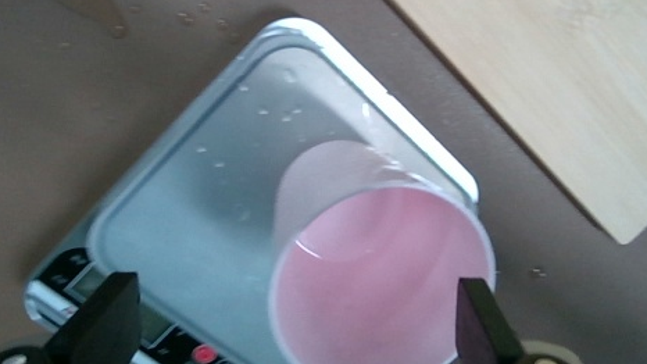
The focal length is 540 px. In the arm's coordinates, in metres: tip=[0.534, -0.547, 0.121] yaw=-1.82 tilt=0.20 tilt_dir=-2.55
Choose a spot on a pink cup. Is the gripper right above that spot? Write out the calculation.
Pink cup: pixel (376, 270)
Going straight down, the gripper lands at: (293, 263)
Error right in the image ≈ 0.041 m
Error up in the image ≈ -0.031 m
Image right, in the arm's axes = (cos(yaw), sin(yaw)) = (cos(-1.82), sin(-1.82)) = (-0.247, -0.969)
Image up, in the arm's axes = (-sin(yaw), cos(yaw)) = (0.969, -0.247)
Move = error right · image right + error up · image up = 0.041 · (-0.247, -0.969) + (-0.031) · (0.969, -0.247) = (-0.040, -0.032) m
New position = tip + move = (0.534, -0.547) + (-0.040, -0.032) = (0.494, -0.579) m
Length of the move = √((-0.040)² + (-0.032)²) = 0.051 m
Lined up (within 0.02 m)? 0.051 ≥ 0.02, so no
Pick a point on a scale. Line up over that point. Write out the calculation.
Scale: pixel (213, 221)
Going straight down, the gripper lands at: (293, 263)
Error right in the image ≈ -0.032 m
Error up in the image ≈ -0.010 m, after correcting for the viewing angle (in raw pixels, the point is above the landing spot)
Image right, in the arm's axes = (cos(yaw), sin(yaw)) = (cos(-1.82), sin(-1.82)) = (-0.247, -0.969)
Image up, in the arm's axes = (-sin(yaw), cos(yaw)) = (0.969, -0.247)
Move = error right · image right + error up · image up = -0.032 · (-0.247, -0.969) + (-0.010) · (0.969, -0.247) = (-0.002, 0.033) m
New position = tip + move = (0.534, -0.547) + (-0.002, 0.033) = (0.532, -0.514) m
Length of the move = √((-0.002)² + 0.033²) = 0.033 m
Already lined up (within 0.02 m)? 0.033 ≥ 0.02, so no
